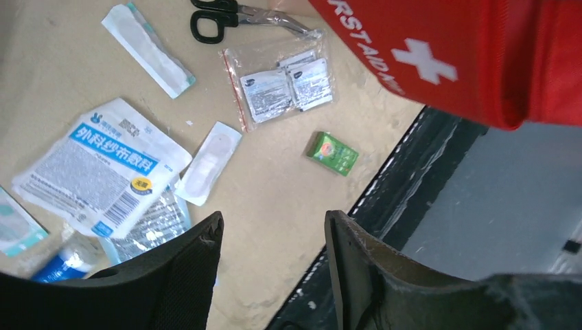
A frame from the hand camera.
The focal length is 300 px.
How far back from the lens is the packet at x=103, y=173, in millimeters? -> 261 mm
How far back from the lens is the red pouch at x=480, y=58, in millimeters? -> 116 mm
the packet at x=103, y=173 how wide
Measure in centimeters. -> 10.9 cm
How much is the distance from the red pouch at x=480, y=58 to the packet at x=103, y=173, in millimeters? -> 288 mm
